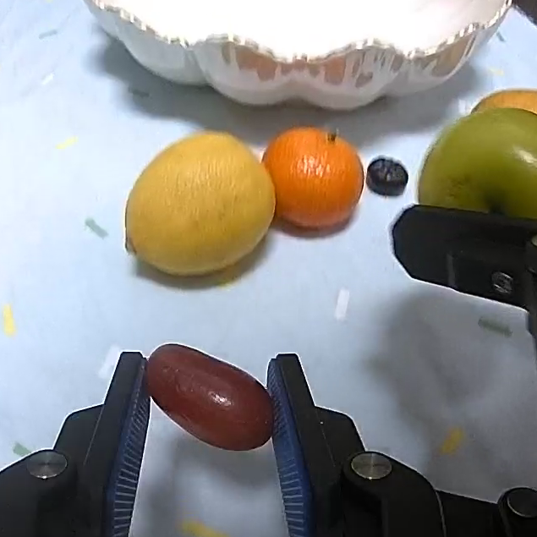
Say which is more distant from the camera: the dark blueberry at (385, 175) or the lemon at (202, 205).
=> The dark blueberry
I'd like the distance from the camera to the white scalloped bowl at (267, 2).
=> Around 37.9 centimetres
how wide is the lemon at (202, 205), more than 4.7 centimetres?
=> Yes
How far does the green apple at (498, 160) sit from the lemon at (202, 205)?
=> Around 11.0 centimetres
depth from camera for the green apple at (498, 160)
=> Around 10.8 centimetres
